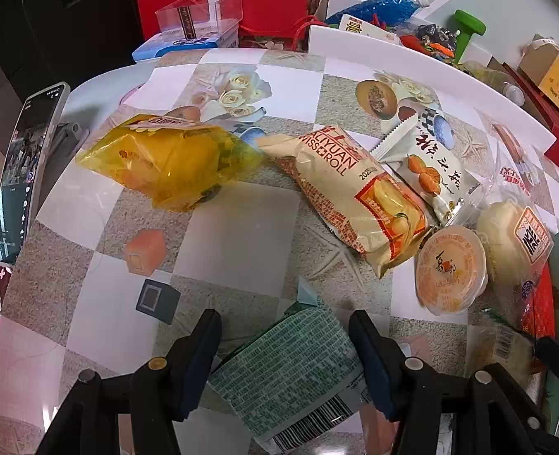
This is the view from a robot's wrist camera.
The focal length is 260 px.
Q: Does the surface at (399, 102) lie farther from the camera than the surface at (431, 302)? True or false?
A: true
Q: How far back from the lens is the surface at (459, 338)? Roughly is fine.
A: roughly 0.12 meters
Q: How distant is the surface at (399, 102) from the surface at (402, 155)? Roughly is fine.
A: roughly 0.08 meters
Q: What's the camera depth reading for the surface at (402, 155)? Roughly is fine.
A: roughly 0.15 meters
